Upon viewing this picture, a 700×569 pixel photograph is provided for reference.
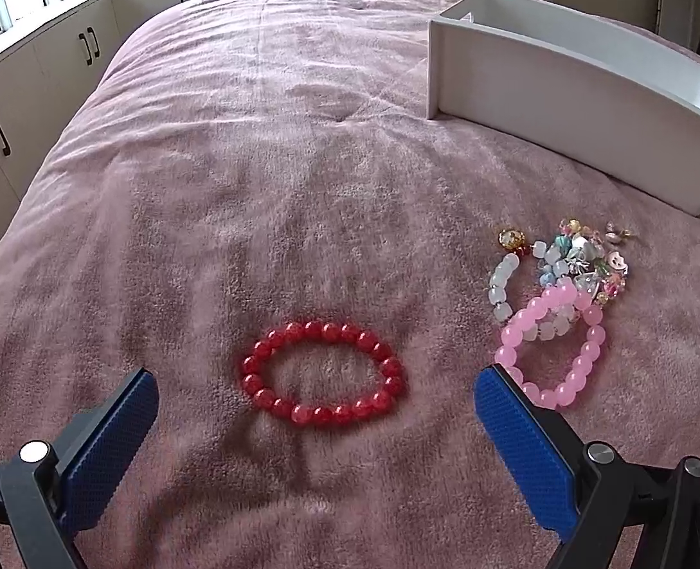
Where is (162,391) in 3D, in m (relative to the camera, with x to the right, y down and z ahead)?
(-0.091, 0.055, 0.175)

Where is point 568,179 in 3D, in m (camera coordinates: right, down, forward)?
(0.182, -0.082, 0.282)

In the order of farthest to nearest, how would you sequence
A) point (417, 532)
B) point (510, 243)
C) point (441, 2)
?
point (441, 2), point (510, 243), point (417, 532)

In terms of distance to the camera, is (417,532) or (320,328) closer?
(417,532)

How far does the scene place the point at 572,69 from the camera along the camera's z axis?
23.5 centimetres

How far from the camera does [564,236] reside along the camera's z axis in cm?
24.9

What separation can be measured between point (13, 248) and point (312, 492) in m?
0.280

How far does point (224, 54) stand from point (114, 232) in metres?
0.308

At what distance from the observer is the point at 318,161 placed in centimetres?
27.7

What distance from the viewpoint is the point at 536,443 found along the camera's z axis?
7.9cm

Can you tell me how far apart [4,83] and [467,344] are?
109.1cm

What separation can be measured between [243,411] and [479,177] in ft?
0.752

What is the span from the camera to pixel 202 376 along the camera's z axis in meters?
0.180

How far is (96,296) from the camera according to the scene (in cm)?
20.1

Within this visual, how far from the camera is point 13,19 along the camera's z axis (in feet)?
3.556

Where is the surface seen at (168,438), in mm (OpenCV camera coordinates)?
(-82, 73, 160)

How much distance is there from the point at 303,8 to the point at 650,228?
1.900 feet

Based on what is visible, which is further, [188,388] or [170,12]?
[170,12]

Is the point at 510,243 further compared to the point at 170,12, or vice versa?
the point at 170,12

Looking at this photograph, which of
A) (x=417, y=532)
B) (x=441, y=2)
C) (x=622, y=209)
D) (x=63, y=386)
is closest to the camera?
(x=417, y=532)

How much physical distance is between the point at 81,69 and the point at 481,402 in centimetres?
146.2

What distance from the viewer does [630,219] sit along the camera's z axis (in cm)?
25.9

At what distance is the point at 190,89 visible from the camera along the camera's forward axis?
353 mm
